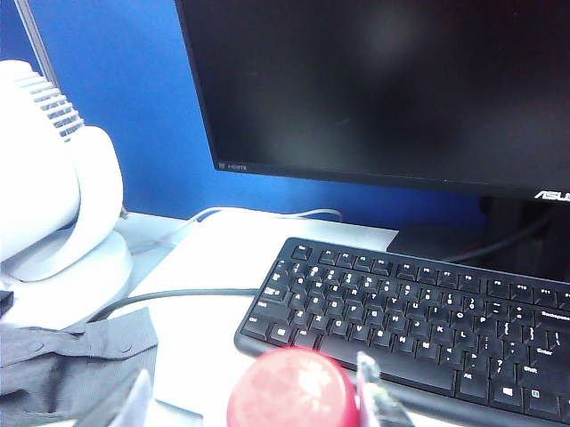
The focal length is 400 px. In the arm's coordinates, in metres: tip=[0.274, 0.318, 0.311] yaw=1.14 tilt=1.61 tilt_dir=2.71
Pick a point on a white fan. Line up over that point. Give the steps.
White fan: at (54, 196)
Where the gripper would land: (252, 369)
Gap right in the image ≈ -0.261 m
Gap up in the image ≈ 0.316 m
Image right, in the arm's axes = (cos(yaw), sin(yaw)) = (cos(1.14), sin(1.14)) = (0.418, 0.909)
Image up, in the arm's axes = (-sin(yaw), cos(yaw)) = (-0.909, 0.418)
Move = gap right × image right + gap up × image up = -0.261 × (0.418, 0.909) + 0.316 × (-0.909, 0.418) = (-0.396, -0.105) m
Target = tip + move = (0.274, 0.318) + (-0.396, -0.105) = (-0.122, 0.213) m
Length of the move = √((-0.396)² + (-0.105)²) = 0.410 m
Lined up to begin with (within 0.02 m)? 0.410 ≥ 0.02, so no
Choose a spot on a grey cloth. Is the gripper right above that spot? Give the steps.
Grey cloth: at (70, 356)
Where the gripper would land: (252, 369)
Gap right in the image ≈ -0.218 m
Gap up in the image ≈ 0.187 m
Image right, in the arm's axes = (cos(yaw), sin(yaw)) = (cos(1.14), sin(1.14)) = (0.418, 0.909)
Image up, in the arm's axes = (-sin(yaw), cos(yaw)) = (-0.909, 0.418)
Move = gap right × image right + gap up × image up = -0.218 × (0.418, 0.909) + 0.187 × (-0.909, 0.418) = (-0.261, -0.120) m
Target = tip + move = (0.274, 0.318) + (-0.261, -0.120) = (0.013, 0.198) m
Length of the move = √((-0.261)² + (-0.120)²) = 0.287 m
Lined up (within 0.02 m)? 0.287 ≥ 0.02, so no
